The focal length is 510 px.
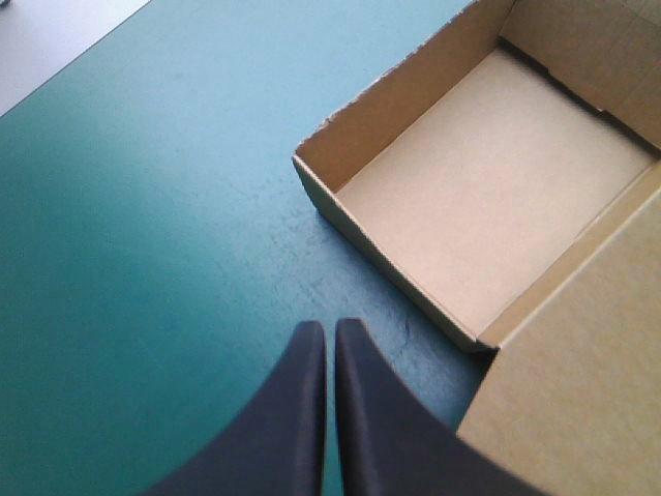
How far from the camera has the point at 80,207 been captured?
50.1cm

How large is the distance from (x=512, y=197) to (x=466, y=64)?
0.413ft

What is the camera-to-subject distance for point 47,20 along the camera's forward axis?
1.944 feet

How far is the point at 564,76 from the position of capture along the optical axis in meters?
0.449

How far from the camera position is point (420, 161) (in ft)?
1.506

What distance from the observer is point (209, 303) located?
455 mm

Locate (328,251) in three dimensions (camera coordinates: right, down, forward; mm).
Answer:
(-2, 3, 453)

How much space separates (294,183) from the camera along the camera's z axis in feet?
1.564

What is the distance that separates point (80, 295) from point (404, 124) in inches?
13.20

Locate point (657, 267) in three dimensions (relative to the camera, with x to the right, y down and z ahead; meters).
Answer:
(0.182, 0.011, 0.290)

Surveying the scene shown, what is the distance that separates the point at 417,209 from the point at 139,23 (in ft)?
1.235

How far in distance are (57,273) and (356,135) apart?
311 millimetres

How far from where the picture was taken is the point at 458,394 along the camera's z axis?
40.6 centimetres

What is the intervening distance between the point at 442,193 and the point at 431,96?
0.286ft

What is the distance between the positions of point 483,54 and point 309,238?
0.768 ft

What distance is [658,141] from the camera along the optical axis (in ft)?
1.386

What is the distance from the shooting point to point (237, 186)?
0.484 m

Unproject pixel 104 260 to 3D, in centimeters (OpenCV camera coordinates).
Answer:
(-21.1, 1.1, 48.1)
